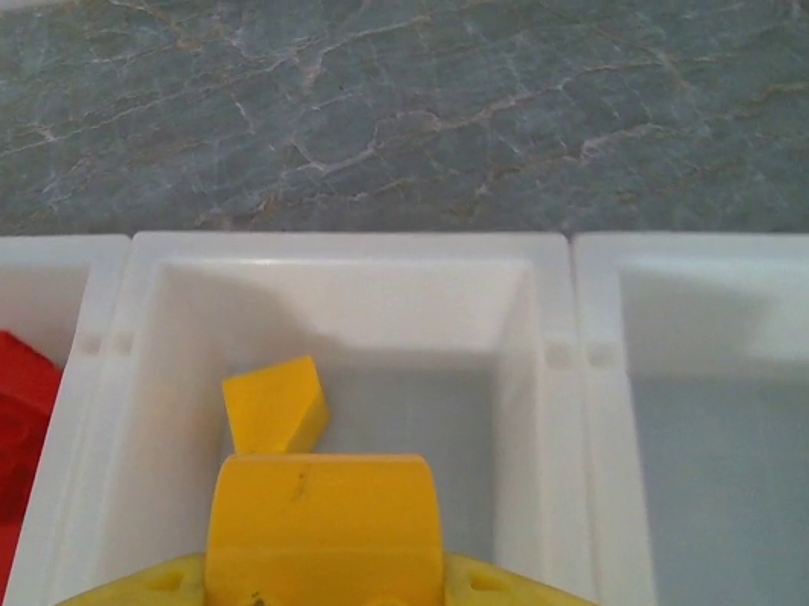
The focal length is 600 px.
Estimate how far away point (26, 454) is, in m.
0.194
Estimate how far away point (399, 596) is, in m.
0.078
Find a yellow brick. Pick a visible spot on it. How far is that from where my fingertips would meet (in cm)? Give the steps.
Where the fingertips would meet: at (333, 584), depth ≈ 9.3 cm
Yellow brick: at (276, 407), depth ≈ 19.4 cm
Forward = object depth - fingertip depth = 19.4 - 9.3 = 10.1 cm
Right of the fingertips ≈ -1.8 cm
Down from the fingertips ≈ -2.0 cm
Total distance = √(forward² + right² + down²) = √(10.1² + (-1.8)² + (-2.0)²) = 10.5 cm
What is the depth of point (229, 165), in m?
0.281
